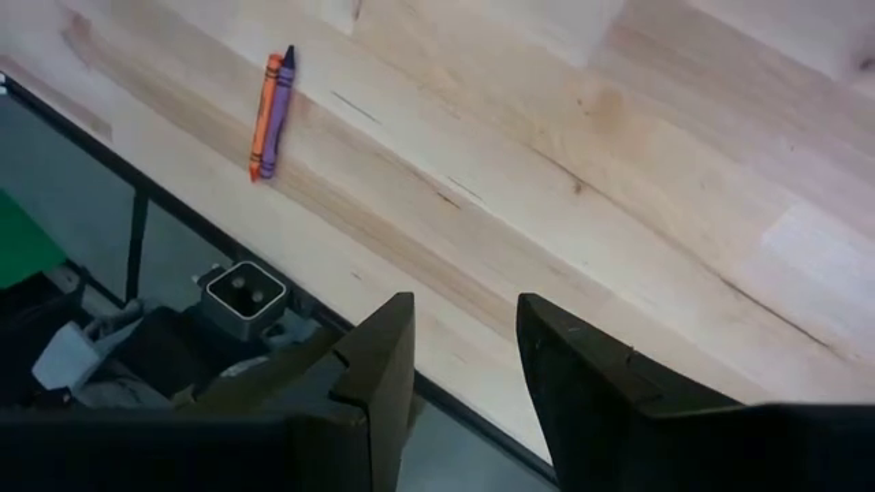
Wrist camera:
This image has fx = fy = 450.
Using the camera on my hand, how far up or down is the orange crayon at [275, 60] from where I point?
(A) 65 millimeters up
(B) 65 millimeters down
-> A
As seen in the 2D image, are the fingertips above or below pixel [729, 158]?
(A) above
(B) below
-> B
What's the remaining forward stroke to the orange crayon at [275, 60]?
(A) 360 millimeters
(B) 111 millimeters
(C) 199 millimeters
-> C
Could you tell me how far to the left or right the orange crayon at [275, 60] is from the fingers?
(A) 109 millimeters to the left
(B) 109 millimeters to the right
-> A
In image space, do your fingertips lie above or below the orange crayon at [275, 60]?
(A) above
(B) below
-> B
